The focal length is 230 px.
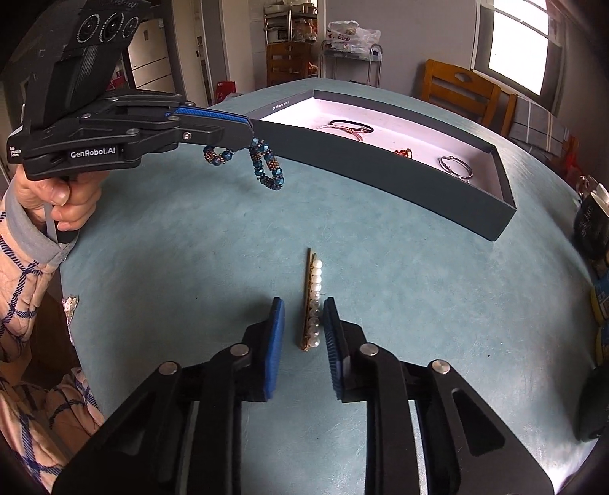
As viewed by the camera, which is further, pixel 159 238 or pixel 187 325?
pixel 159 238

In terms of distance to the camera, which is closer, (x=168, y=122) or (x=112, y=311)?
(x=168, y=122)

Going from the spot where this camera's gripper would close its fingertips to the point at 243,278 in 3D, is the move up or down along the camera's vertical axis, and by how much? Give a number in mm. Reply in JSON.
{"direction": "up", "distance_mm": 19}

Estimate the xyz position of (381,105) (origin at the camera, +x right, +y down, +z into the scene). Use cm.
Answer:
(11.6, -21.0, 28.0)

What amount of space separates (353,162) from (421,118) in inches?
6.83

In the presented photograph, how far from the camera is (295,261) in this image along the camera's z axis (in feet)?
0.501

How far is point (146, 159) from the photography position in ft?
0.906

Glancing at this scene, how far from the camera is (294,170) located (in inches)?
8.82

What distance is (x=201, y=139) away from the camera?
0.371 feet

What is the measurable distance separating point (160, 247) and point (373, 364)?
0.563 ft

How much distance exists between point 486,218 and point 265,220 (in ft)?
0.610

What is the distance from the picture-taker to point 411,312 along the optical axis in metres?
0.126

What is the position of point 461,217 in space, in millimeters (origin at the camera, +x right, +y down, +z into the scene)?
(138, -28, 168)

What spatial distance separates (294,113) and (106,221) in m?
0.295

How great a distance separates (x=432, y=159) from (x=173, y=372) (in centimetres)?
31.4

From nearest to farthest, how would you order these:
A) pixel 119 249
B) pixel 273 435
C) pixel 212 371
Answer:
pixel 212 371 < pixel 273 435 < pixel 119 249

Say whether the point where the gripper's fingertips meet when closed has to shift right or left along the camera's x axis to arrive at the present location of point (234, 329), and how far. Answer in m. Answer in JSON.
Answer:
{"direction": "left", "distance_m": 0.039}

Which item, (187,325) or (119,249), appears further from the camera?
(119,249)

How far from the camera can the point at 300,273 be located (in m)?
0.147

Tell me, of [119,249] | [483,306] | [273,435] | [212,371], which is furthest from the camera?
[119,249]

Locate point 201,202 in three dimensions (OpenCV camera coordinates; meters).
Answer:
(-0.091, -0.043, 0.196)

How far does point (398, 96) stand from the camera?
46.8 centimetres

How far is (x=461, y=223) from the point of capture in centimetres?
17.1

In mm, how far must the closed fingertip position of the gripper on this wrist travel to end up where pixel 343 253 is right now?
52

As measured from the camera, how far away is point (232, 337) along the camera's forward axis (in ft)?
0.394

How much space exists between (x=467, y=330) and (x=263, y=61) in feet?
9.290

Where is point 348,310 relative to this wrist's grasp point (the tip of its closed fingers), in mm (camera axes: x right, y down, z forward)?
(25, -2, 0)
